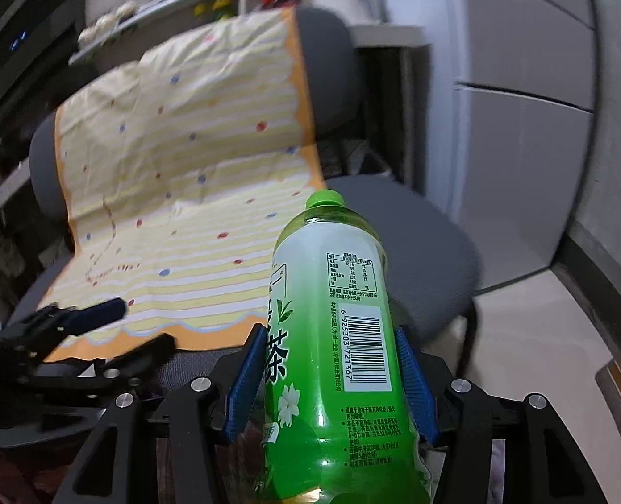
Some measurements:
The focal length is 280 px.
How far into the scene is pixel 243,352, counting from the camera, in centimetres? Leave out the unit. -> 9.6
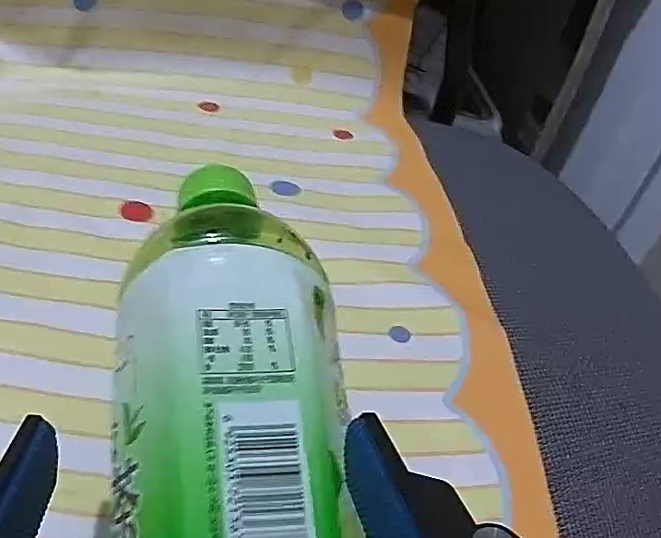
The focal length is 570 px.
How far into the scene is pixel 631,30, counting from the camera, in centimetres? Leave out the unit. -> 51.9
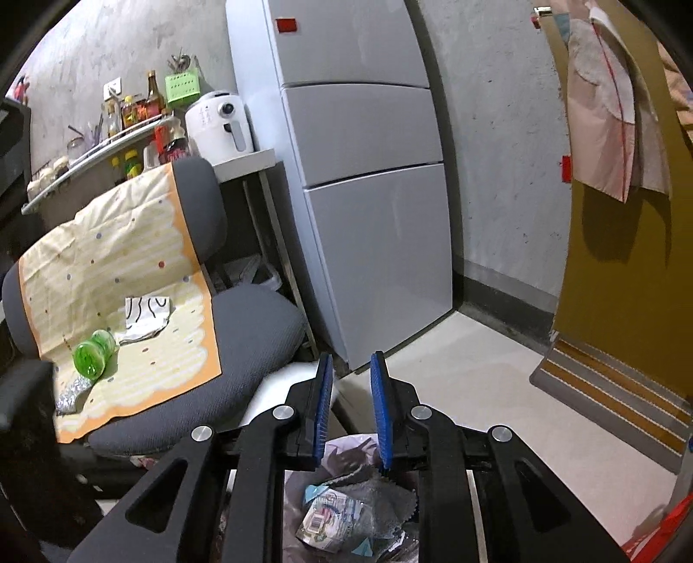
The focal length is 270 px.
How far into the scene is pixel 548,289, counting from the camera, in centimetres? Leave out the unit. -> 70.9
